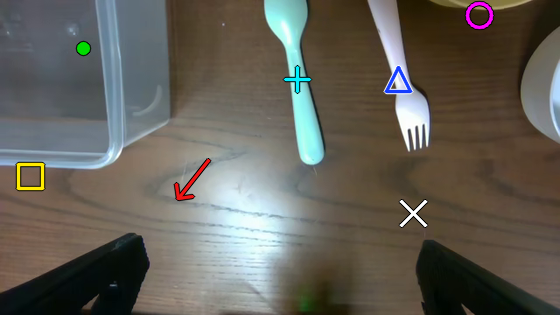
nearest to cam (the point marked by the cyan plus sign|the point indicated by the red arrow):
The point marked by the cyan plus sign.
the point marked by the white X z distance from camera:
26.7cm.
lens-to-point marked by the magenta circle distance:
21.8cm.
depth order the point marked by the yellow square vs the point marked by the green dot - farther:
The point marked by the yellow square.
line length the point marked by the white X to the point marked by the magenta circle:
17.3cm.
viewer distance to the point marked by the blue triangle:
23.2cm.
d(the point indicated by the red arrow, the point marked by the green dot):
15.9cm.
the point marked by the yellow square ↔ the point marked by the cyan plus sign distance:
28.8cm.
